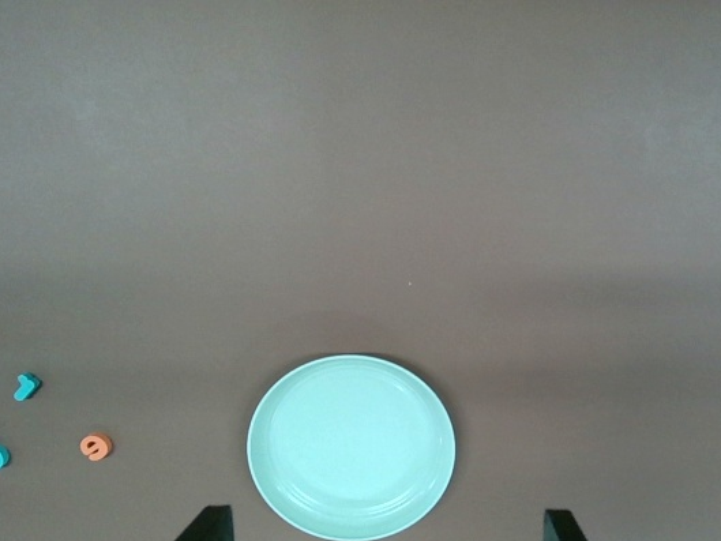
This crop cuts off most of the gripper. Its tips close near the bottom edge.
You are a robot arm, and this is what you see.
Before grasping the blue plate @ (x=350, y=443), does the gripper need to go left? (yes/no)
Yes.
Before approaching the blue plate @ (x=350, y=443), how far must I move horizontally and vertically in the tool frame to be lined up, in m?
Move 0.063 metres left and 0.095 metres down.
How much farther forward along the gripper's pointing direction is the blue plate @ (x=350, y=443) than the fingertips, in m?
Around 0.351 metres forward.
